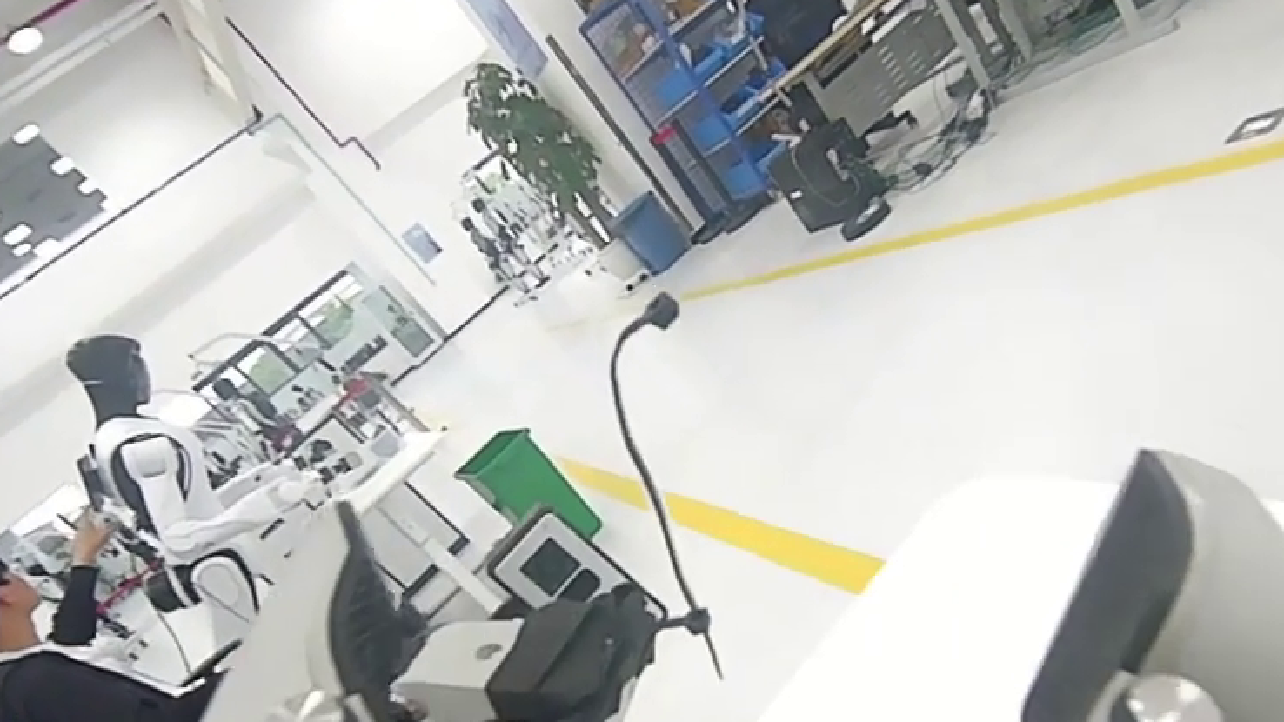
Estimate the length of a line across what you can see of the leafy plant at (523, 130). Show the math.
True span ≈ 128.1 cm
Endpoints: (470, 78), (605, 212)
Span in pixels = √((605 − 470)² + (212 − 78)²) = 190 px
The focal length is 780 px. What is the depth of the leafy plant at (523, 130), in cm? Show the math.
Depth = focal length × true span ÷ span in pixels = 780 × 128.1 ÷ 190 = 525.9 cm
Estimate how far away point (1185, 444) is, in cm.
139.8
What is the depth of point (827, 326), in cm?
290.6
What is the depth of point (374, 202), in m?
6.042
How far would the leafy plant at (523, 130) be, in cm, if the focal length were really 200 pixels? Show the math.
Depth = focal length × true span ÷ span in pixels = 200 × 128.1 ÷ 190 = 134.8 cm
